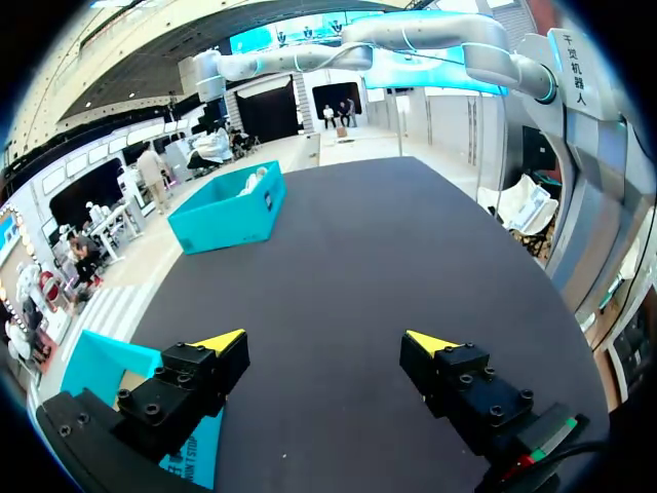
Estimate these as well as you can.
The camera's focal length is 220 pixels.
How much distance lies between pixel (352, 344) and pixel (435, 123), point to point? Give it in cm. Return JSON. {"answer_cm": 523.0}
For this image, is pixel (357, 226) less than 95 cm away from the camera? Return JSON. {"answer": true}
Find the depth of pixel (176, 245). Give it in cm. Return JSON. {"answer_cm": 248.8}
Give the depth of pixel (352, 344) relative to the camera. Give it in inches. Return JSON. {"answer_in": 11.7}
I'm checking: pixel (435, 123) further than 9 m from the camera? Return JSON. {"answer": false}
